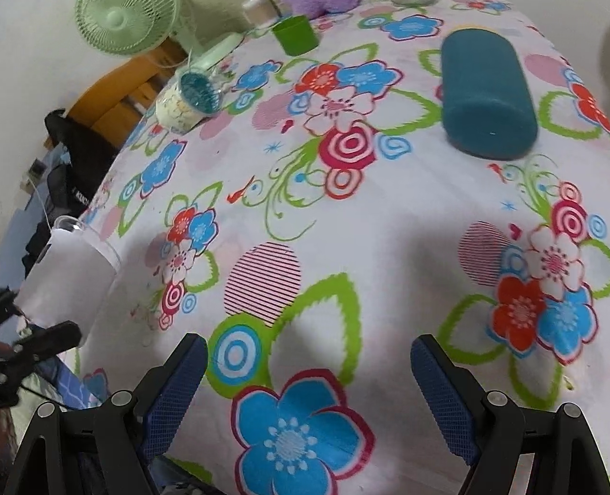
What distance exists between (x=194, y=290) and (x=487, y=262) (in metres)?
0.201

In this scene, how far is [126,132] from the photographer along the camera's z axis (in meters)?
0.852

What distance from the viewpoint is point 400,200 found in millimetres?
174

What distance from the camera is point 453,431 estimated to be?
0.220ft

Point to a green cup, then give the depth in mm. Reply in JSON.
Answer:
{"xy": [293, 33], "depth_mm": 308}

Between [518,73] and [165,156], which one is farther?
[165,156]

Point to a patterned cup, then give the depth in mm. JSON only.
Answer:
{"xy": [187, 101], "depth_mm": 297}

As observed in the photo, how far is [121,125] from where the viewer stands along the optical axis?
0.818 meters

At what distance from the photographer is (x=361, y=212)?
182mm

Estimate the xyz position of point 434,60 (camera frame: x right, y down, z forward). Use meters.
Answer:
(0.127, -0.187, 0.227)

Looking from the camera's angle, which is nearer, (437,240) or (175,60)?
(437,240)

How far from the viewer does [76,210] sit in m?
0.816

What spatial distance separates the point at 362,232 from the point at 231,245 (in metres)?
0.099

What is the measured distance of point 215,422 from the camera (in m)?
0.156

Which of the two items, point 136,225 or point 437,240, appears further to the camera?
point 136,225

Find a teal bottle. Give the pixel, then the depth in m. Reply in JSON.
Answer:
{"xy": [487, 95], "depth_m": 0.124}

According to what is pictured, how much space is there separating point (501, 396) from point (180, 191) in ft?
1.018

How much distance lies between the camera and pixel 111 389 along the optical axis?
0.680 feet

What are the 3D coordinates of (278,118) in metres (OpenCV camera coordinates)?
(-0.026, -0.128, 0.270)

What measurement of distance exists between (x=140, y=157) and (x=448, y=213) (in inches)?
17.27
